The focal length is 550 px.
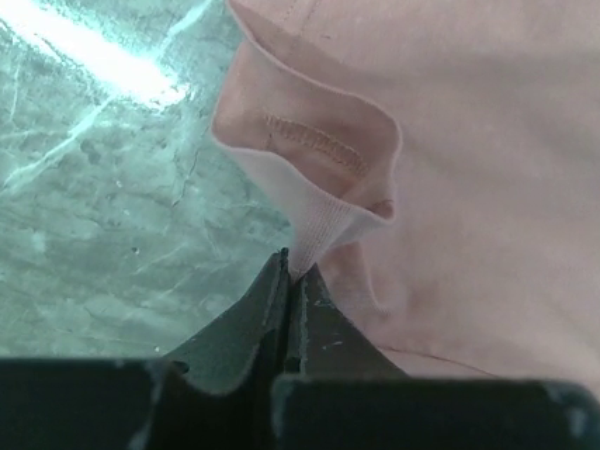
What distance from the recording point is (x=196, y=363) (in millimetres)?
78

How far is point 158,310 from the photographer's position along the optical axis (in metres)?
0.216

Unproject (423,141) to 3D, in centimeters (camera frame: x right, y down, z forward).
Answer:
(4.3, -2.9, 18.8)

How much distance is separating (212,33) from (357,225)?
0.254 feet

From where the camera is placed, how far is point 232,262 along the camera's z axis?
0.209 meters

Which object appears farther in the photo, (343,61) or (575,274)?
(575,274)

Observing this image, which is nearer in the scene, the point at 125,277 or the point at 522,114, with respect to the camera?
the point at 522,114

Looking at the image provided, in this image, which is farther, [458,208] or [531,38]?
[458,208]

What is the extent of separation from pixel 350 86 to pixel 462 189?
0.184 ft

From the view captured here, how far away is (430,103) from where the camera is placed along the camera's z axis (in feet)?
0.598

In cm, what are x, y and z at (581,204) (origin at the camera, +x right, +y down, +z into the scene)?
(10.4, -0.8, 20.0)

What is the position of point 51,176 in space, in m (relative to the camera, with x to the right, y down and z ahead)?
(-0.086, -0.017, 0.192)

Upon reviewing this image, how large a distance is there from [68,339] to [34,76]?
103 millimetres

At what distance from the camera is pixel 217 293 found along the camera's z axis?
0.214 metres

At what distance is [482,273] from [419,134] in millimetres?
62

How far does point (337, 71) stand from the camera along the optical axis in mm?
178

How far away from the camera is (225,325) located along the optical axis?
0.318ft

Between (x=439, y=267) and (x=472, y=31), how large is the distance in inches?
3.42

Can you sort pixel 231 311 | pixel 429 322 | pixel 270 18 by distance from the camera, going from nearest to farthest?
pixel 231 311
pixel 270 18
pixel 429 322

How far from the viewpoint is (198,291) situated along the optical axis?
21.4 cm

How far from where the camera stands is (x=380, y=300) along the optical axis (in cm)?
21.3

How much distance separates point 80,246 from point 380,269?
0.363 feet

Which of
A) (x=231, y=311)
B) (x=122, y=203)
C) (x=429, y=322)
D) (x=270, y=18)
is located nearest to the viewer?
(x=231, y=311)
